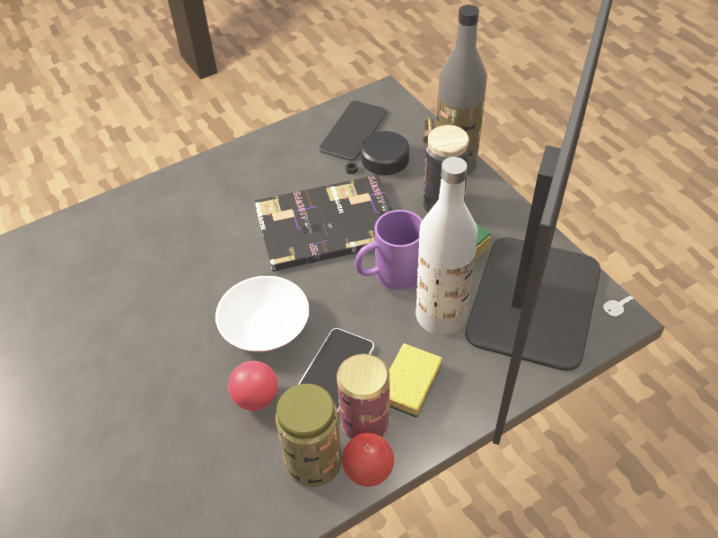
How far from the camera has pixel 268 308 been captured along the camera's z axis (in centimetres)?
118.8

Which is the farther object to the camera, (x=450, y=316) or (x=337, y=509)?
(x=450, y=316)

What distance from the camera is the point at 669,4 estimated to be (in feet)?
10.343

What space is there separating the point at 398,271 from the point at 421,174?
264 millimetres

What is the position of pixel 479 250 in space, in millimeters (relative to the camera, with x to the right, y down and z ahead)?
(190, -29, 1235)

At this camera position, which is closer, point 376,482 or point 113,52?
point 376,482

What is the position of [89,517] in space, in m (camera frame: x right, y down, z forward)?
(-0.340, 0.314, 0.990)

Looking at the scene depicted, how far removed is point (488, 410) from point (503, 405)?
0.721 ft

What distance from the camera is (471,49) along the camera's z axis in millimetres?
1194

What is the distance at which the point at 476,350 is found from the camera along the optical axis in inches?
44.67

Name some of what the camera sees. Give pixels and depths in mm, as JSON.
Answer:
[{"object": "bottle", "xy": [446, 255], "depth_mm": 1017}, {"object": "can", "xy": [385, 152], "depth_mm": 1358}]

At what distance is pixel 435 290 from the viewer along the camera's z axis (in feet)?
3.533

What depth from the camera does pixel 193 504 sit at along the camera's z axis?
998mm

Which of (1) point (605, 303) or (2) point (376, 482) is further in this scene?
(1) point (605, 303)

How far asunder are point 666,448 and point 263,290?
4.022 ft

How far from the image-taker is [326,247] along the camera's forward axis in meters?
1.248

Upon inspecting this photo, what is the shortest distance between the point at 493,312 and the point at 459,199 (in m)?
0.254

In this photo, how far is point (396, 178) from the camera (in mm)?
1366
